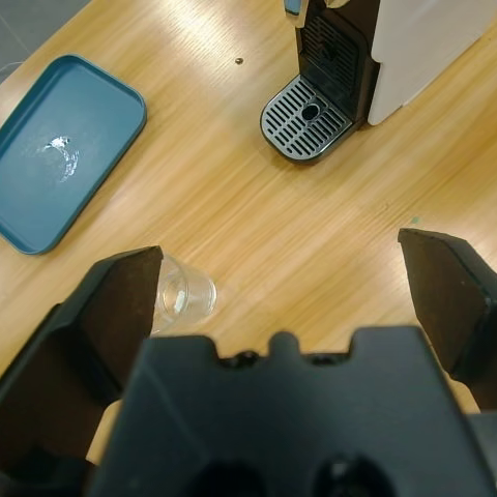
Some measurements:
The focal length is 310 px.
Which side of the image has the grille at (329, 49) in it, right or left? Right.
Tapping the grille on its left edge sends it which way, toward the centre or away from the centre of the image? Away from the centre.
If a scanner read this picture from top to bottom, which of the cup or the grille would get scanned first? The grille.
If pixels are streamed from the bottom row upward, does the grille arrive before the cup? No.
